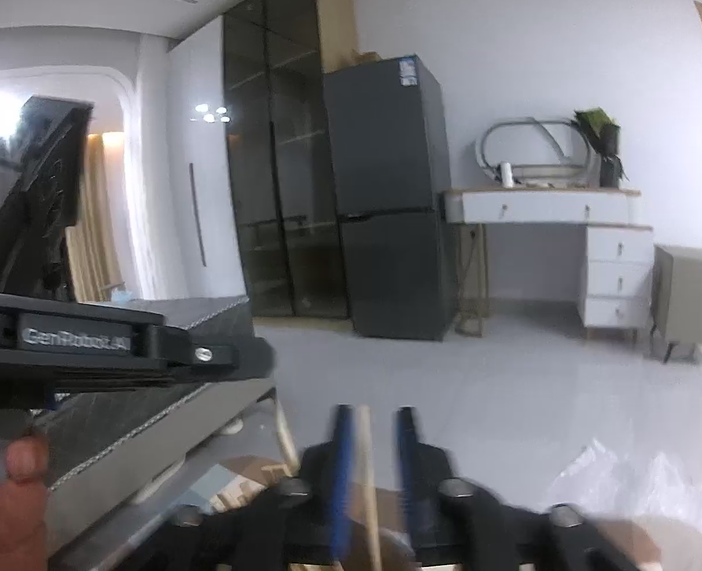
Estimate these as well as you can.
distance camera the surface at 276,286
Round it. I'd say 2.21 m.
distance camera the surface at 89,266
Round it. I'd say 3.46 m.
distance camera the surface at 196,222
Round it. I'd say 2.43 m.
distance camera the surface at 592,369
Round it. I'd say 1.18 m.
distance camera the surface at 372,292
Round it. I'd say 1.79 m.
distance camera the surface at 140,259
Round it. I'd say 2.52 m.
